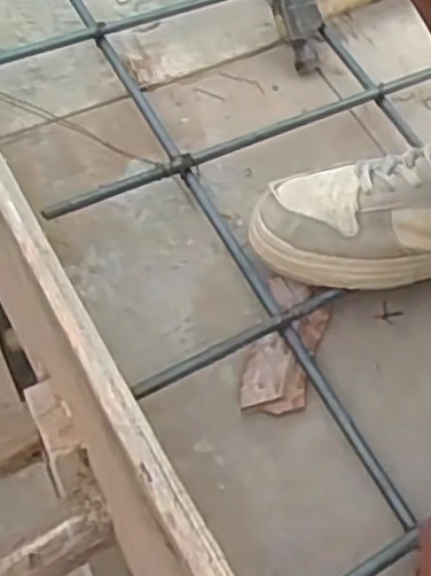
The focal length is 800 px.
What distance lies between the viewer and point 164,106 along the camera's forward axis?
2.327 ft

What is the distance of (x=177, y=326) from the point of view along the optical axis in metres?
0.602

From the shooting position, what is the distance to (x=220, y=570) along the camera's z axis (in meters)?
0.348

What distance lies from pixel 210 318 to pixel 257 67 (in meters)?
0.265

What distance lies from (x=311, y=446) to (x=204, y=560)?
0.736 feet

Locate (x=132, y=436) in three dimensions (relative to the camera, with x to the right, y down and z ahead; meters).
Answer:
(-0.036, 0.065, 0.375)

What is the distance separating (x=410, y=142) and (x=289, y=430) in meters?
0.288

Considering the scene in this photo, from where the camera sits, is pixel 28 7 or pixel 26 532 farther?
pixel 28 7

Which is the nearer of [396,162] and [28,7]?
[396,162]

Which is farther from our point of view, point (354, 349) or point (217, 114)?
point (217, 114)

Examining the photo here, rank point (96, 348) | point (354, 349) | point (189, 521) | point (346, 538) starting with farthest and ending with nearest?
point (354, 349), point (346, 538), point (96, 348), point (189, 521)

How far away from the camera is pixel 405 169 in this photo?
0.544m

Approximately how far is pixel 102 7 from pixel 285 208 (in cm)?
32.9

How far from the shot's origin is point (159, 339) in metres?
0.598

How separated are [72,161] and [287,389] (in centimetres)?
26.8

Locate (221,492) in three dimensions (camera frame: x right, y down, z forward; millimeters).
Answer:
(6, 133, 552)

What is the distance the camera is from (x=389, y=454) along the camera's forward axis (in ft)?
1.853

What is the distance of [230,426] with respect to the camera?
56.9cm

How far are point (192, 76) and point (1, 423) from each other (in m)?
0.339

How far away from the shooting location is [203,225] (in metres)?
0.646

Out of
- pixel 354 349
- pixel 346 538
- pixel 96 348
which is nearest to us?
pixel 96 348

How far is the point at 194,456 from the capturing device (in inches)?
22.08

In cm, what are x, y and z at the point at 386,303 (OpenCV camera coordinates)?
(13.2, 1.1, 60.9)
